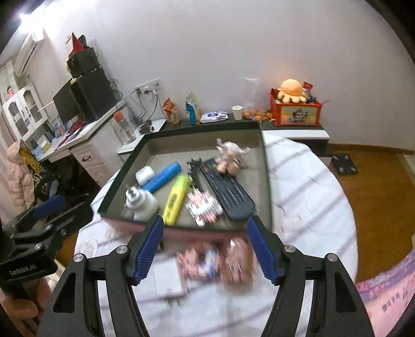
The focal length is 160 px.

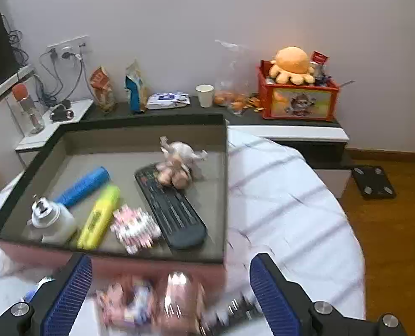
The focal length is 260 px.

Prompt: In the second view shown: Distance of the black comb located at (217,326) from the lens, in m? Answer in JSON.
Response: {"result_m": 0.201}

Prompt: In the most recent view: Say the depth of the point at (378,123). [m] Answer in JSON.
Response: {"result_m": 1.286}

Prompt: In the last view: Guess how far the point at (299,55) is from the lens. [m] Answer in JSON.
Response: {"result_m": 0.928}

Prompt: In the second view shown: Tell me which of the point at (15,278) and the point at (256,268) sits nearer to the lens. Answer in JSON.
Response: {"result": "point at (256,268)"}

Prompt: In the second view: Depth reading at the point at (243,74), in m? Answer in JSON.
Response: {"result_m": 1.150}

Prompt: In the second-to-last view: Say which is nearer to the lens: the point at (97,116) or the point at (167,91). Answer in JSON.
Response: {"result": "point at (97,116)"}

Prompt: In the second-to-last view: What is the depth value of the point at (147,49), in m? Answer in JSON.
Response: {"result_m": 0.810}

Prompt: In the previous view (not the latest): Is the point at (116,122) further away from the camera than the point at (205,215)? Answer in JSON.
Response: {"result": true}

